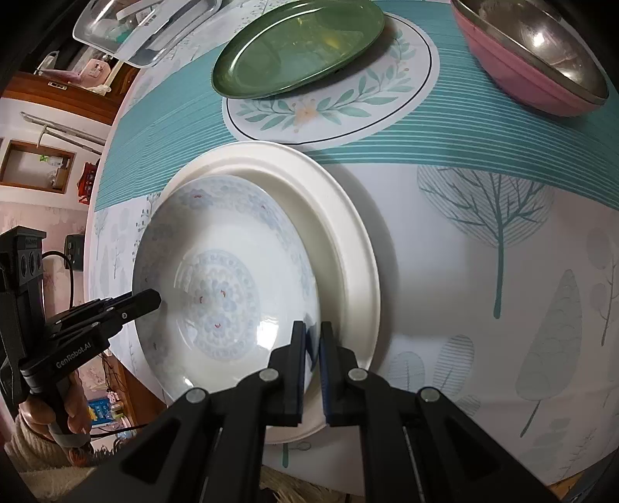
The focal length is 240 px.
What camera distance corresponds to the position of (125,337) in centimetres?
25.0

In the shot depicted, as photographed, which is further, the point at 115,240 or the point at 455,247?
the point at 115,240

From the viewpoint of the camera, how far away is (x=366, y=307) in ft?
0.37

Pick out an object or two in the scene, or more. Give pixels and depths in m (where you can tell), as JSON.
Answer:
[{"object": "clear plastic container", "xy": [142, 27]}, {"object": "green plate", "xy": [293, 46]}, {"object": "round flowered placemat", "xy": [329, 104], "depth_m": 0.140}, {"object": "larger plain white plate", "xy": [348, 216], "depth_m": 0.117}]

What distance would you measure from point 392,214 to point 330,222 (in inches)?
1.44

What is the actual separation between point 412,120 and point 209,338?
0.21m

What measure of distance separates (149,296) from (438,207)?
0.22m

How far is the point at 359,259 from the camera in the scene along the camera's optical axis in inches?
4.50

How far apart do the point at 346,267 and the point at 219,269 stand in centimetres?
9.6

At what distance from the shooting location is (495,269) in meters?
0.10

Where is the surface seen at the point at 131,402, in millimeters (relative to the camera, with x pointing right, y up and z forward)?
(-1122, -853, 971)

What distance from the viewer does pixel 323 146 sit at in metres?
0.14

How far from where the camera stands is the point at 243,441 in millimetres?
47

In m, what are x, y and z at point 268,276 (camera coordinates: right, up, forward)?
(-0.026, -0.006, 0.147)

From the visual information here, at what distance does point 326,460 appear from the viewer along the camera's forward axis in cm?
13.7

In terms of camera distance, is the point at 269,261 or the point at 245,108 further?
the point at 245,108

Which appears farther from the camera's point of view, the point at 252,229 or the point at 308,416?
the point at 252,229

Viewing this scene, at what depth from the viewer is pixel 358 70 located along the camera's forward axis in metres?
0.13
